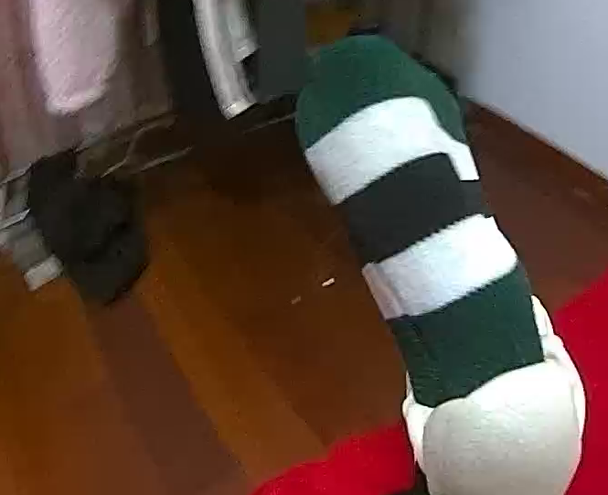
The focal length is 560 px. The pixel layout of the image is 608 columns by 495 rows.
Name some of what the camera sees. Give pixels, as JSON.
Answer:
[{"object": "striped cuff", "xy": [416, 228]}]

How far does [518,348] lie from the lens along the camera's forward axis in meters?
0.067

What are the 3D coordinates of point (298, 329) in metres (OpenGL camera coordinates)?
(-0.012, -0.155, -1.075)

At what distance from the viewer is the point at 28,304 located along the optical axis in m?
1.183

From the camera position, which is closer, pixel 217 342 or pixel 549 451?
pixel 549 451

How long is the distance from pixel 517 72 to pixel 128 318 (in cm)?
116.0

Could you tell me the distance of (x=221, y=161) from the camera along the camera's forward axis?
1.527 meters

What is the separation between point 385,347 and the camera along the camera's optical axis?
1.029m

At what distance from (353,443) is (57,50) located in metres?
0.994

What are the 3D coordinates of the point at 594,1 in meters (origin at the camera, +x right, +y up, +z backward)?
(0.636, 0.597, -1.107)

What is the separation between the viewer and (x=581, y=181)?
53.30 inches

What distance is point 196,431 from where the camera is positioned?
0.922 m

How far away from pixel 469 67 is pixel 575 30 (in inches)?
16.87

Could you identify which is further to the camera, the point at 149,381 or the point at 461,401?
the point at 149,381

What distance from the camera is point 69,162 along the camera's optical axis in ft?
4.383

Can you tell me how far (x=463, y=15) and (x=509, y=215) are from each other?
650 mm

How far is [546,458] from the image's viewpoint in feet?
0.211
